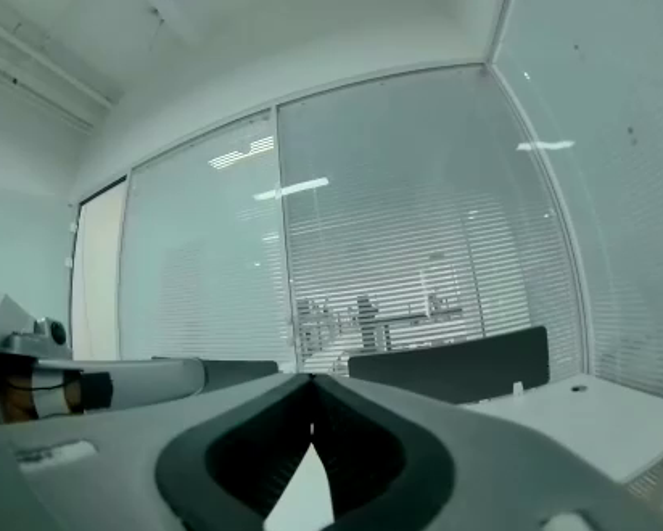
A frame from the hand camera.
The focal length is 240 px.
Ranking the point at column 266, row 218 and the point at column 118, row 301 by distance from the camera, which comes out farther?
the point at column 118, row 301
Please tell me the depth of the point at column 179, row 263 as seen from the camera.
around 4.0 feet
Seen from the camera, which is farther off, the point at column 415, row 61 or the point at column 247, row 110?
the point at column 247, row 110
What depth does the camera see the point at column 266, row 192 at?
around 3.7 feet
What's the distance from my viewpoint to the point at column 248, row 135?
around 4.0 feet
